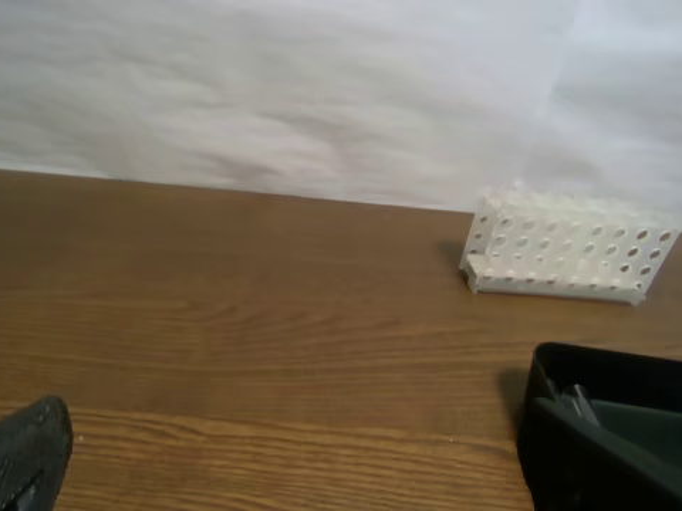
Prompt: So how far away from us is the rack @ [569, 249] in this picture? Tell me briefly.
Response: Somewhere near 0.478 m.

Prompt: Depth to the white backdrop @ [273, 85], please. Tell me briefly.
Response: About 0.558 m from the camera.

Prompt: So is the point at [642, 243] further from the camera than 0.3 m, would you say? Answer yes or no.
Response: yes

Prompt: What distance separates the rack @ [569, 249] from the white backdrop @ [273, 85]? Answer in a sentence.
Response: I get 0.375 m.

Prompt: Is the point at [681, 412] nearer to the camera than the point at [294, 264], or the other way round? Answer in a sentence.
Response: Pretty sure it's the point at [681, 412].

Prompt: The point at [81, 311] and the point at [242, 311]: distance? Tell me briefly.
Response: Approximately 0.136 m.

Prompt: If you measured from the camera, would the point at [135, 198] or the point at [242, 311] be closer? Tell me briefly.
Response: Going with the point at [242, 311].

